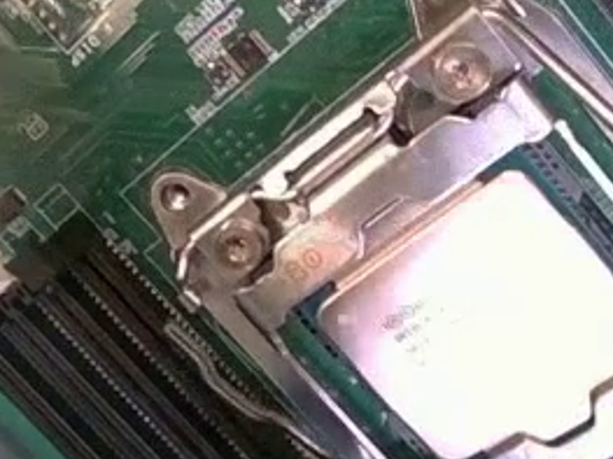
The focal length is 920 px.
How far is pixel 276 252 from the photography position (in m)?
0.152

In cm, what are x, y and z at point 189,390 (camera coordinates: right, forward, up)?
(-2.2, 16.9, -3.0)

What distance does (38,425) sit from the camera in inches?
6.83

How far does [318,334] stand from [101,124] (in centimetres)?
5.2

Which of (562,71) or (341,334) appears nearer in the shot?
(562,71)

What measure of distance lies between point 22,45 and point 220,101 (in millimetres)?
35

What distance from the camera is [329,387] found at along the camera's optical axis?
0.166 m

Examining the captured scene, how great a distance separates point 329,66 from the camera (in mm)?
147

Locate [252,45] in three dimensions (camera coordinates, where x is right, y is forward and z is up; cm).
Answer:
(-0.9, 14.7, 2.9)

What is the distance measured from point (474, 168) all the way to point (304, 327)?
4.1cm

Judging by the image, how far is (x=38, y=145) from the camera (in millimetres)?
158

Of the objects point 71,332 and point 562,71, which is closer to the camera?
point 562,71

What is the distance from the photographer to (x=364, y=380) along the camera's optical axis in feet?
0.535

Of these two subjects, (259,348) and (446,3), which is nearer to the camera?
(446,3)

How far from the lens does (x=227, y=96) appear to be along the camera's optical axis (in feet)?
0.495

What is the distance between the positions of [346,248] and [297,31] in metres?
0.035

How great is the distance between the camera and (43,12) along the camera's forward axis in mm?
150

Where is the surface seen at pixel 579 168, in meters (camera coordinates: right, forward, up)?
(0.041, 0.143, 0.009)

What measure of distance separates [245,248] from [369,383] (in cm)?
3.3

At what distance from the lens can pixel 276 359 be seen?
0.536 feet

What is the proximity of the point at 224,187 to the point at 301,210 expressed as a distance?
0.015 m
